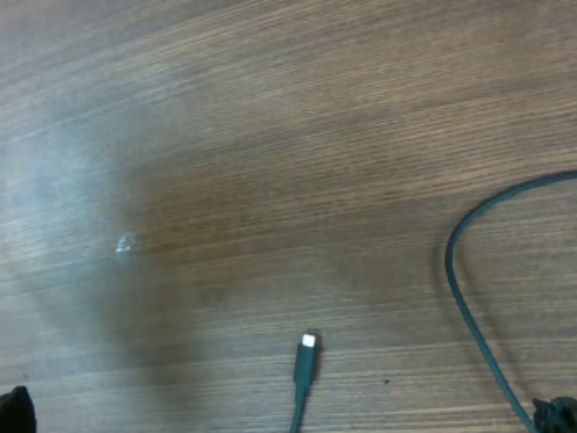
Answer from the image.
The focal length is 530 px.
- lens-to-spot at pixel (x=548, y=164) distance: 28.9 centimetres.
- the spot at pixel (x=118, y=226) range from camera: 37.3 centimetres.
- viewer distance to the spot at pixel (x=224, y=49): 36.2 centimetres.
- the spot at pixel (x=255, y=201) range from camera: 34.2 centimetres.
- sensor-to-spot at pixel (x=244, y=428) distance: 32.6 centimetres.
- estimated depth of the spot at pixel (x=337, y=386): 31.1 centimetres.
